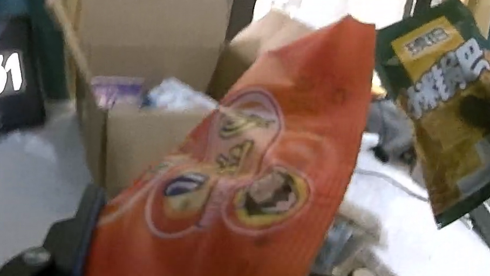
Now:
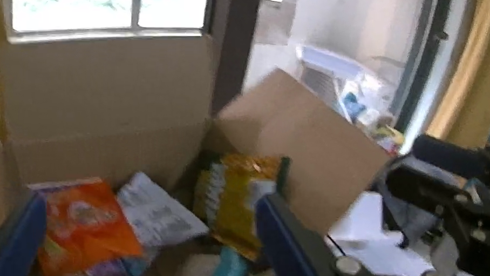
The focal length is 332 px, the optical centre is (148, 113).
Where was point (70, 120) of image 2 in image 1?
[126, 30]
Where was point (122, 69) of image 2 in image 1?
out of view
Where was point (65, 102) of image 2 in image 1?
[124, 17]
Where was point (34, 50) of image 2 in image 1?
out of view
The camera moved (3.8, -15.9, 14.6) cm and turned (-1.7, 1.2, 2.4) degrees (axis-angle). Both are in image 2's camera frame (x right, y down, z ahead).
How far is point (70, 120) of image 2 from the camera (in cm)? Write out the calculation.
Same point in image 1: (126, 30)
Lens distortion: small
Corrected for the turn = (126, 30) rotated by (1.7, -1.2, -2.4) degrees = (115, 20)
Disparity in y = 20 − 120 = -100 px
Pixels from centre = 20 − 113 = -93 px
Depth = (focal length × move down − pixels from centre × move ahead) ÷ disparity = (332 × (-15.9) − (-93) × 14.6) ÷ (-100) = (-5278.8 − (-1357.8)) ÷ (-100) = -3921 ÷ (-100) = 39.2 cm
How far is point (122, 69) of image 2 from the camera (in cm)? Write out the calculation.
Same point in image 1: out of view, so can't triangulate
Depth ≈ 39.0 cm
